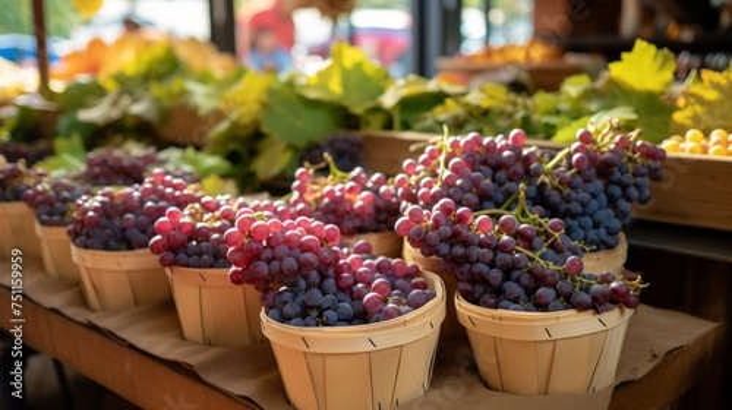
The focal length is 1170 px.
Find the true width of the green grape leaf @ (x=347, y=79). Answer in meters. 0.137
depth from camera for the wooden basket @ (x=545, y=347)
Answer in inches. 41.6
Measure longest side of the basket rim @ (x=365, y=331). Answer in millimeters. 153
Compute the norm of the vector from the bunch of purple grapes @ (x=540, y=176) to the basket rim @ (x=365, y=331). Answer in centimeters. 28.4
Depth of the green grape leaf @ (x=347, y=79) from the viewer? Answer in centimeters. 170.3
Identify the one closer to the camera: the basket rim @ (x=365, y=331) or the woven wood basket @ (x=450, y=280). basket rim
